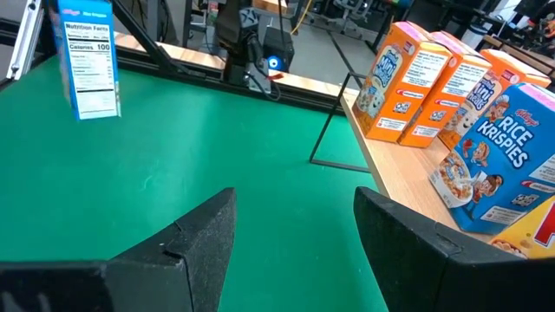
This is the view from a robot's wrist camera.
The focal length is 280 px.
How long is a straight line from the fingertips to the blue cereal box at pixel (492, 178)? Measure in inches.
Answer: 8.8 inches
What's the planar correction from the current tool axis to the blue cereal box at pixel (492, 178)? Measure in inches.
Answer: right 7.0 inches, down 1.9 inches
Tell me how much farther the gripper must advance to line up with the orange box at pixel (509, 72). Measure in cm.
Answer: 24.0 centimetres
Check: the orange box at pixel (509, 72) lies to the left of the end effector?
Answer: no
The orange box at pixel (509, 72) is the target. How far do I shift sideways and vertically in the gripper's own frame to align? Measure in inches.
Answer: right 10.1 inches, up 1.3 inches
